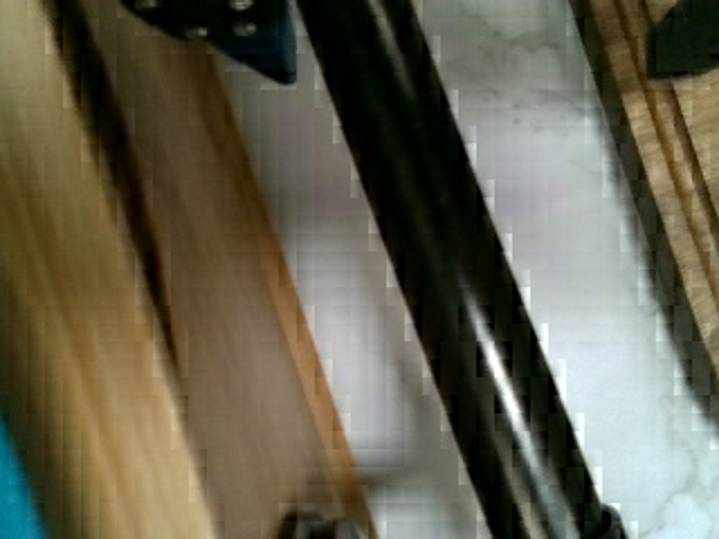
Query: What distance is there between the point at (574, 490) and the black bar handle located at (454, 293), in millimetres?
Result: 39 millimetres.
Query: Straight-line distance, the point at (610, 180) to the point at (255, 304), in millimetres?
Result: 115 millimetres.
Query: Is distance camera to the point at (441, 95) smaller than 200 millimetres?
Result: Yes.
